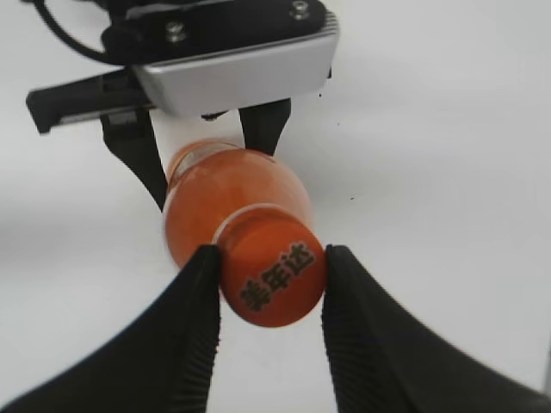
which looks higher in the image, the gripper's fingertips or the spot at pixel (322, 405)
the gripper's fingertips

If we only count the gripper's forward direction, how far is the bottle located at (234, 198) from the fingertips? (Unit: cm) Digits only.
2.8

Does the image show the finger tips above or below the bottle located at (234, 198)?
below

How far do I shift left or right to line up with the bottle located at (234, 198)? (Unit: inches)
left 0.5

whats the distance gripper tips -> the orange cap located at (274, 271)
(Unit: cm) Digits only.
1.0

